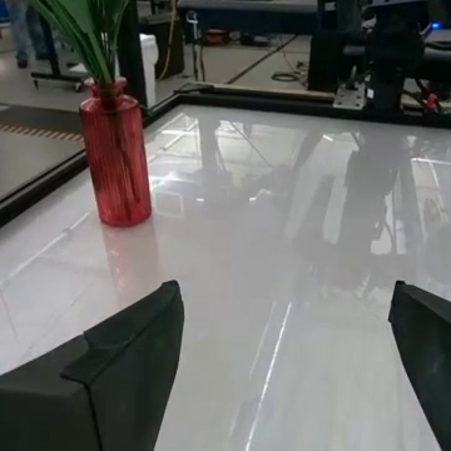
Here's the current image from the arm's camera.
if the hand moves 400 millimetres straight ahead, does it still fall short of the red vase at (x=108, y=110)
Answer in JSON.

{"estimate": false}

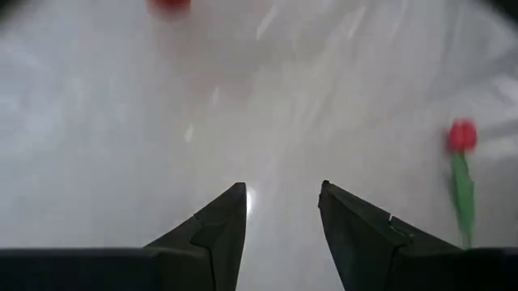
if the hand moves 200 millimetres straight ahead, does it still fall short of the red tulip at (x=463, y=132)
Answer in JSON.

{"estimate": true}

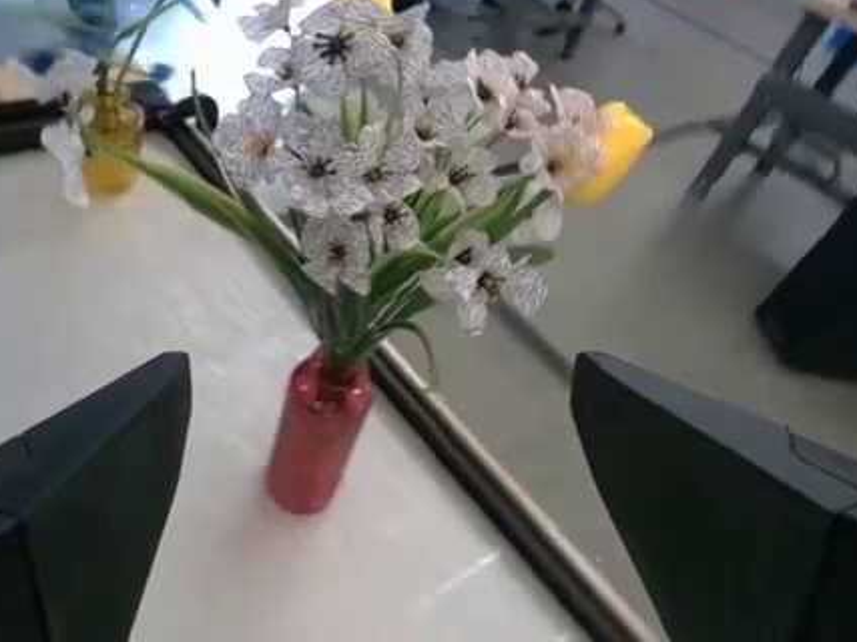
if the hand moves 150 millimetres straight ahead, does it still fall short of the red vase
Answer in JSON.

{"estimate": true}

